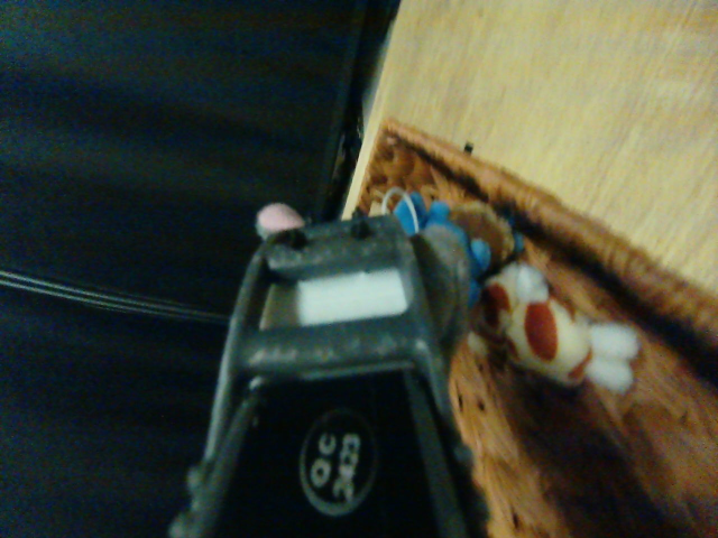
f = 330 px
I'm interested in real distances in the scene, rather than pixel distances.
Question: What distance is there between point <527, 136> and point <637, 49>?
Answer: 6.6 centimeters

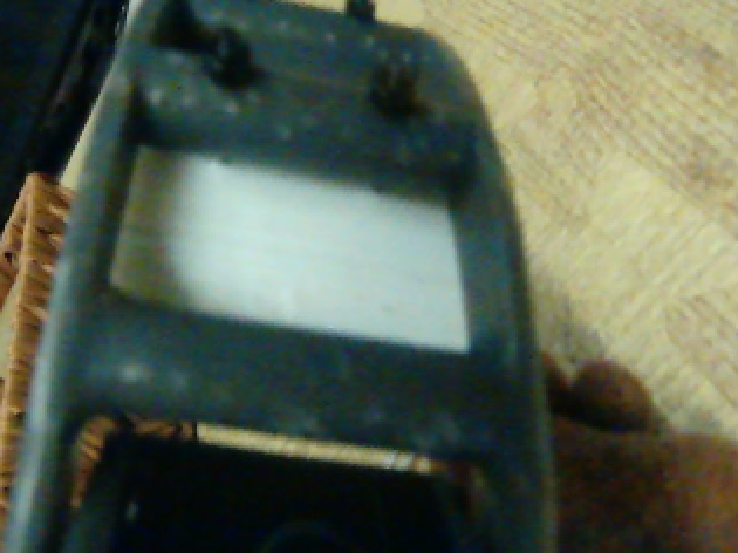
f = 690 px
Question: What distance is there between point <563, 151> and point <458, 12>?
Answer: 6.9 centimeters

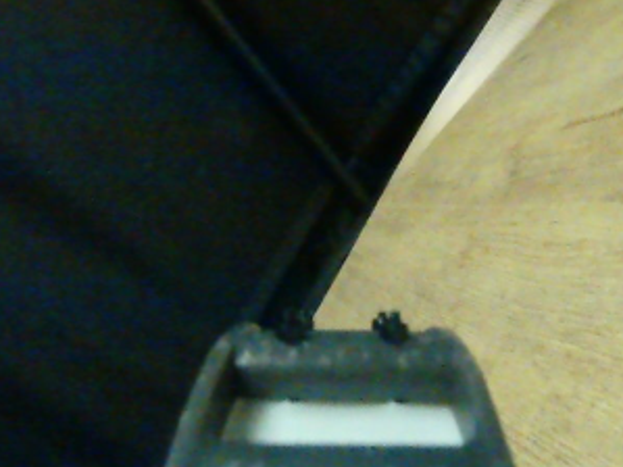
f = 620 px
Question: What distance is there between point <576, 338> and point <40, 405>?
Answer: 49.8 centimeters

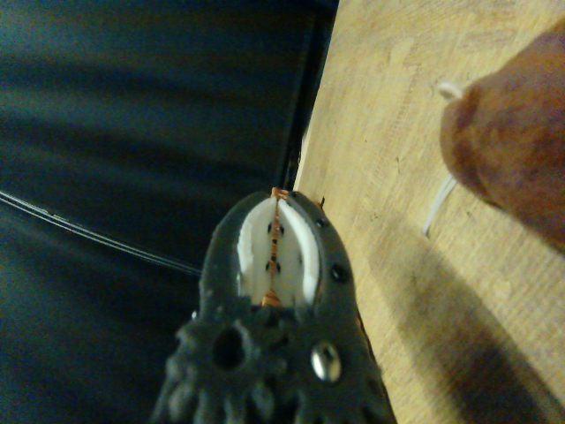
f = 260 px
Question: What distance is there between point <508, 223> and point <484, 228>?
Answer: 1.0 centimeters

